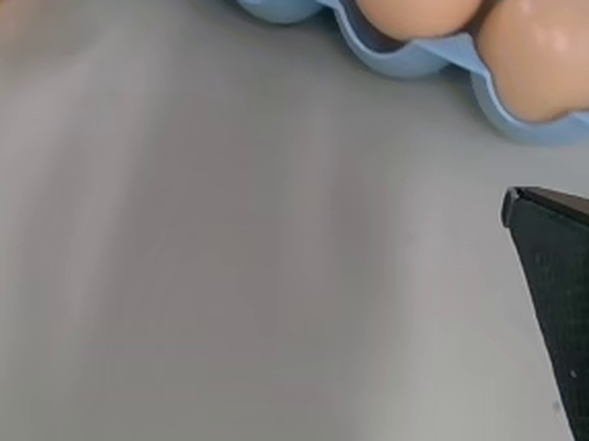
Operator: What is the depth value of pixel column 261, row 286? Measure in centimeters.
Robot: 21.7 cm.
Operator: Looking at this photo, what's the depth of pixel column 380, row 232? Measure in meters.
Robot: 0.231 m.
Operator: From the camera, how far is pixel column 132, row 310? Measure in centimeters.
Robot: 20.9 cm.
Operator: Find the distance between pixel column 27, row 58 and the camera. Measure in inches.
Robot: 10.4 in.
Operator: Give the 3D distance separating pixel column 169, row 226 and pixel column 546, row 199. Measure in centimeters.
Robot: 14.1 cm.
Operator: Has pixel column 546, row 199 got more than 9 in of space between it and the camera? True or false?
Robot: False.
